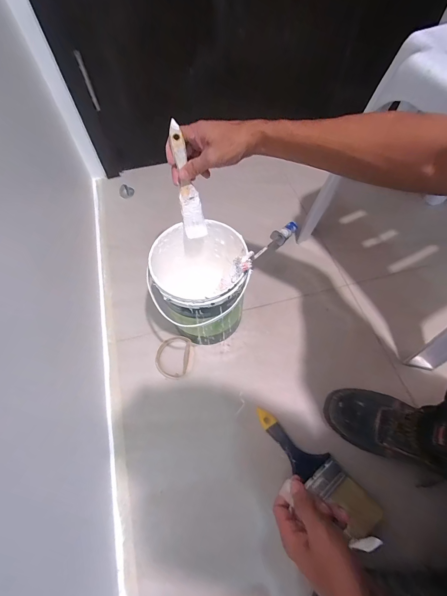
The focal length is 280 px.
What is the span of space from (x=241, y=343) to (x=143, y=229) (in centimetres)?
43.9

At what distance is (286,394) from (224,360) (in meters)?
0.144

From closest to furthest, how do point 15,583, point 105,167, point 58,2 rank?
point 15,583
point 58,2
point 105,167

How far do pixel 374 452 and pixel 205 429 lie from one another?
31.1cm

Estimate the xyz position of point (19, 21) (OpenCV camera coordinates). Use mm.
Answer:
(-417, -566, 578)

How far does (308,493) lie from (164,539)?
10.99 inches

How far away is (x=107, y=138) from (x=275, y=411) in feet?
2.822

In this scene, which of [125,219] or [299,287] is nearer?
[299,287]

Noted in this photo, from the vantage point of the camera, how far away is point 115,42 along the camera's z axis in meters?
0.658

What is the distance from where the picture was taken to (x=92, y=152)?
0.831 m

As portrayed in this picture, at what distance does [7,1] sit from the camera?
0.555 metres

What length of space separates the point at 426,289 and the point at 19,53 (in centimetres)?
107.7

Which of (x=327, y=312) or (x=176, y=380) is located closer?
(x=176, y=380)

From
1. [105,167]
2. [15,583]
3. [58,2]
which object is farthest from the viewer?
[105,167]

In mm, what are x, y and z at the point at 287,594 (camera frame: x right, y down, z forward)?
(97, 450, 429)

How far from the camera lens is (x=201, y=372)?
59.4 centimetres

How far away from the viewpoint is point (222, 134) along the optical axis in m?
0.410

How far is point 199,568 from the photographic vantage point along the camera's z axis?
444 mm

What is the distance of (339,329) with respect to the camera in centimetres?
63.3

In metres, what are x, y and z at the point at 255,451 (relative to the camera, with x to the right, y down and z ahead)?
(0.061, 0.290, 0.533)

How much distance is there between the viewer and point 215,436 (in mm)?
551

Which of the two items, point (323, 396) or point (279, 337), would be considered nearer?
point (323, 396)

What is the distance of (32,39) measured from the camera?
0.605m
